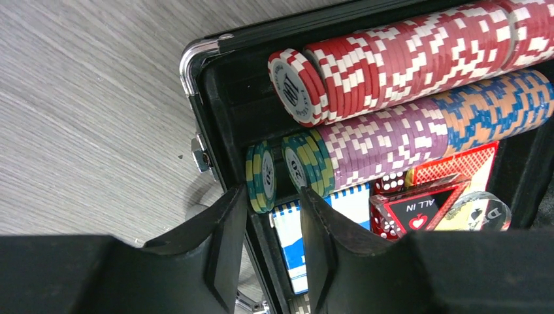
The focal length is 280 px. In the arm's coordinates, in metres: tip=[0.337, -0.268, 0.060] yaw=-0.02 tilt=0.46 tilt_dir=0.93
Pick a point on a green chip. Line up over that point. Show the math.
Green chip: at (262, 163)
Where the gripper would land: (271, 192)
Gap right in the image ≈ -0.003 m
Gap up in the image ≈ 0.015 m
Image right, in the arm's axes = (cos(yaw), sin(yaw)) = (cos(-0.02), sin(-0.02)) = (1.000, -0.020)
Image up, in the arm's axes = (-sin(yaw), cos(yaw)) = (0.020, 1.000)
Move = gap right × image right + gap up × image up = -0.003 × (1.000, -0.020) + 0.015 × (0.020, 1.000) = (-0.003, 0.015) m
Goal = tip + move = (0.337, -0.268) + (-0.003, 0.015) = (0.334, -0.253) m
Distance to move = √((-0.003)² + 0.015²) = 0.015 m
Already lined up (within 0.02 m)? 0.015 < 0.02, so yes
